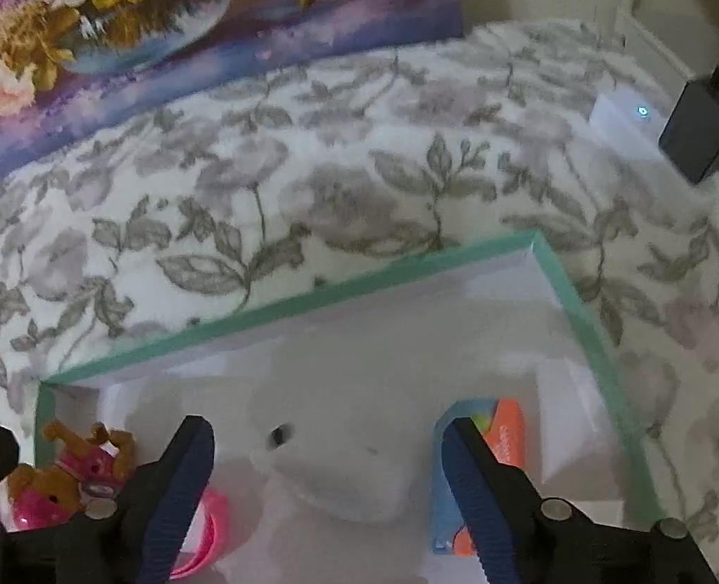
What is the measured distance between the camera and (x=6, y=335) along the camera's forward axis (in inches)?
9.84

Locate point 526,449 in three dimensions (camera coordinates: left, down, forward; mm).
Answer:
(-82, 75, 188)

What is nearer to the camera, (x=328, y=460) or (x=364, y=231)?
(x=328, y=460)

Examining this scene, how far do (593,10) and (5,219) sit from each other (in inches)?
28.22

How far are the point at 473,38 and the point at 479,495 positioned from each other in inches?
16.10

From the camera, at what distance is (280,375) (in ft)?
0.711

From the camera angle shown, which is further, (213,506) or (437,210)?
(437,210)

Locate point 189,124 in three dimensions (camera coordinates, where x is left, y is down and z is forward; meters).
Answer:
(0.143, -0.145, 0.330)

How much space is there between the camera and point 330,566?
17.0cm

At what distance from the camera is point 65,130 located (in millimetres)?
340

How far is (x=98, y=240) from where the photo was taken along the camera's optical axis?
27.9cm

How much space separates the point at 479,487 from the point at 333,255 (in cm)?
18.7

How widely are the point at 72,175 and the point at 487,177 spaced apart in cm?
35.2

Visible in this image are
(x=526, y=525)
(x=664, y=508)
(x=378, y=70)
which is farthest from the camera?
(x=378, y=70)

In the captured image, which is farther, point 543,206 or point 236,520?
point 543,206

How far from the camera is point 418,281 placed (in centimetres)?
22.1

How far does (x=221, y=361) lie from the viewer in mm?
222

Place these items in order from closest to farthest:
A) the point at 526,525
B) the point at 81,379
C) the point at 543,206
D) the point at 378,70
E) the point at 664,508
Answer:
the point at 526,525, the point at 664,508, the point at 81,379, the point at 543,206, the point at 378,70

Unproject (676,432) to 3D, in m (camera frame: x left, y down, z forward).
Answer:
(-0.178, 0.074, 0.183)

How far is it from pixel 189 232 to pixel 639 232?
0.299m

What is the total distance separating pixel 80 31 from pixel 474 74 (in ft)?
1.142

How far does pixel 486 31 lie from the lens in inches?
14.32

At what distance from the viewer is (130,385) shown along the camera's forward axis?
8.66 inches
